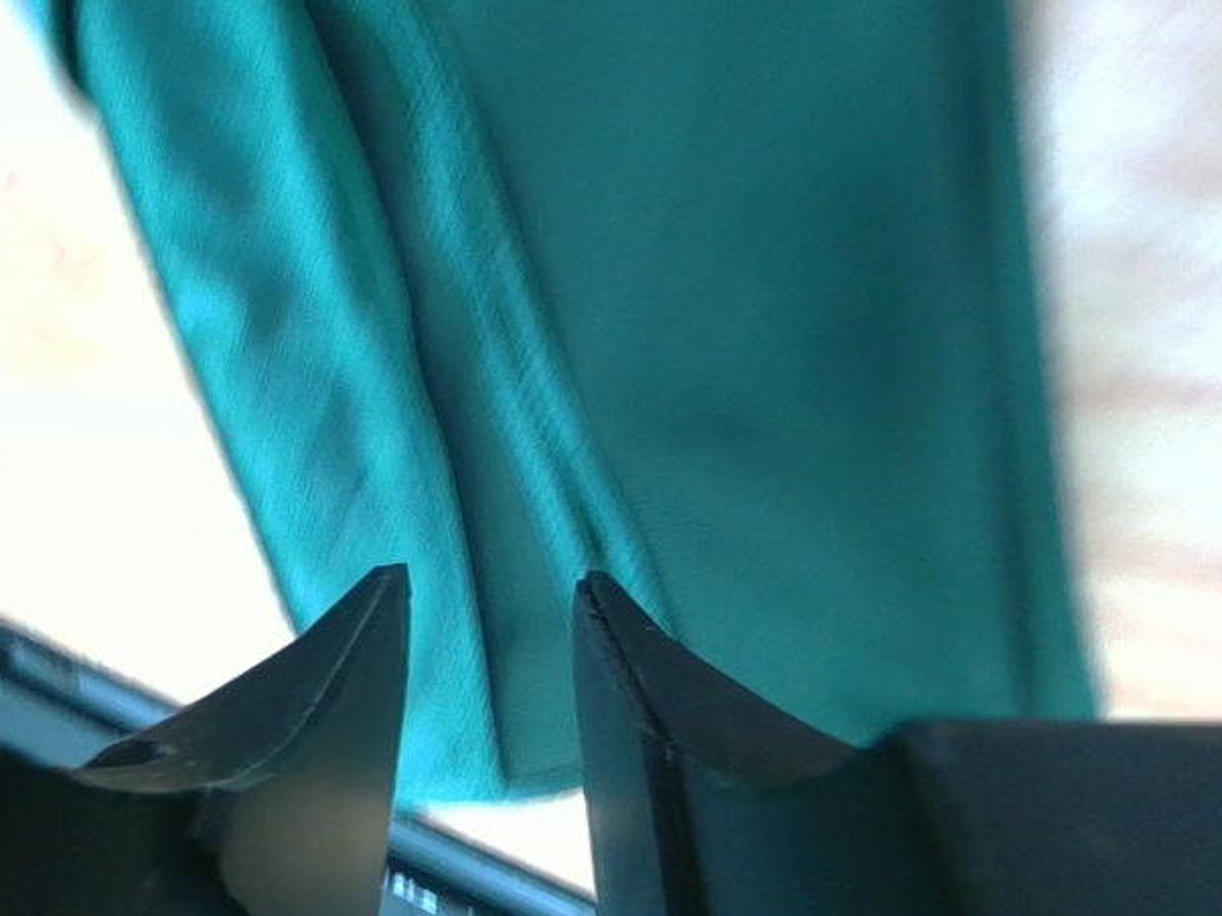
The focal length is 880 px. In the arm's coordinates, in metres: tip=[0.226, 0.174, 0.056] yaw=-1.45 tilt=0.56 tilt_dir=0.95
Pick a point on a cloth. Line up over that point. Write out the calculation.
Cloth: pixel (592, 248)
Where the gripper would land: (580, 465)
Offset right in the picture: about 0.001 m
Offset up in the picture: about 0.046 m
Picture right, in the arm's axes = (cos(yaw), sin(yaw)) = (cos(-1.45), sin(-1.45)) = (0.121, -0.993)
Picture up, in the arm's axes = (-sin(yaw), cos(yaw)) = (0.993, 0.121)
Move = offset right * picture right + offset up * picture up = 0.001 * (0.121, -0.993) + 0.046 * (0.993, 0.121) = (0.046, 0.005) m
Target = tip + move = (0.226, 0.174) + (0.046, 0.005) = (0.272, 0.179) m
Distance to move = sqrt(0.046^2 + 0.005^2) = 0.046 m
Already lined up (within 0.02 m)? 0.046 >= 0.02, so no
